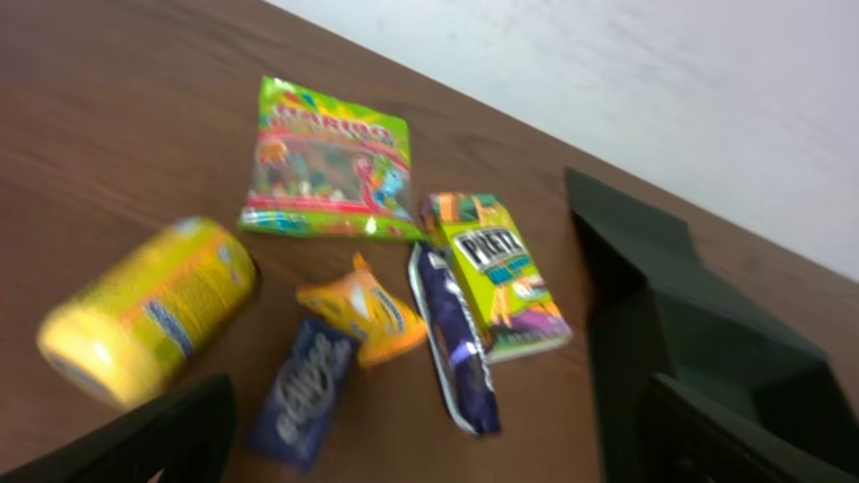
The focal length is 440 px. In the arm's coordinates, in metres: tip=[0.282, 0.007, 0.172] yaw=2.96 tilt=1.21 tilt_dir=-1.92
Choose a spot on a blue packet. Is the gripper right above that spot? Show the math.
Blue packet: at (299, 404)
Where the gripper would land: below the picture
Gap right in the picture ≈ -0.008 m
Gap up in the picture ≈ 0.052 m
Picture right, in the arm's axes = (cos(yaw), sin(yaw)) = (cos(2.96), sin(2.96)) = (-0.984, 0.181)
Picture up, in the arm's axes = (-sin(yaw), cos(yaw)) = (-0.181, -0.984)
Move = gap right × picture right + gap up × picture up = -0.008 × (-0.984, 0.181) + 0.052 × (-0.181, -0.984) = (-0.002, -0.053) m
New position = tip + move = (0.282, 0.007) + (-0.002, -0.053) = (0.280, -0.046) m
Length of the move = √((-0.002)² + (-0.053)²) = 0.053 m
Lined up (within 0.02 m)? 0.053 ≥ 0.02, so no
